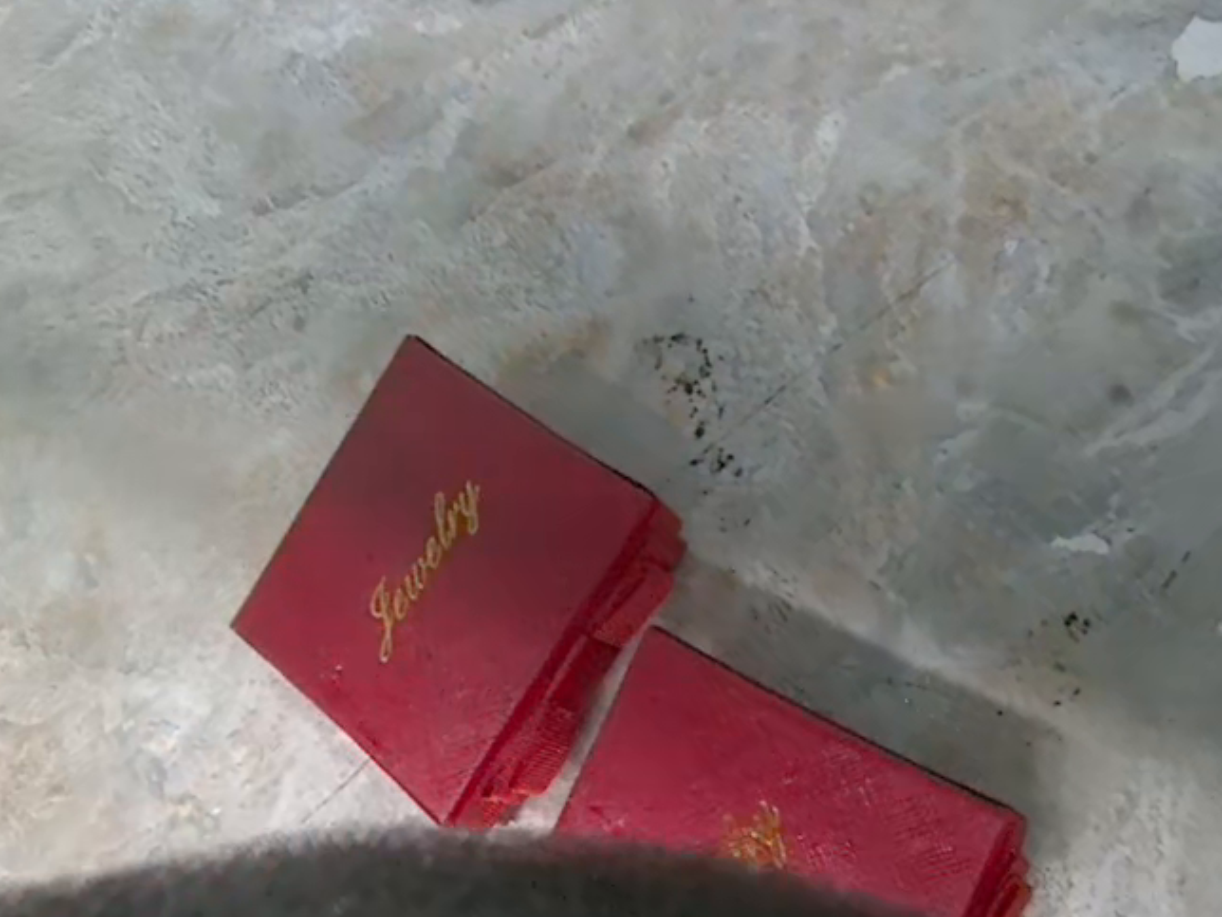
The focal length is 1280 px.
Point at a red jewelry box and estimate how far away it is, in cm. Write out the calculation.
Position in the image: (467, 572)
Opposite edges: (359, 744), (558, 437)
Span in the image = sqrt((558 - 359)^2 + (744 - 437)^2) = 366 px
Actual span: about 8.2 cm
Depth = focal length * actual span / span in the image = 1280 * 8.2 / 366 = 28.7 cm
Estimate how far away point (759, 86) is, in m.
0.339
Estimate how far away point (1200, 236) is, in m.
0.283
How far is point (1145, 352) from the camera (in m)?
0.282
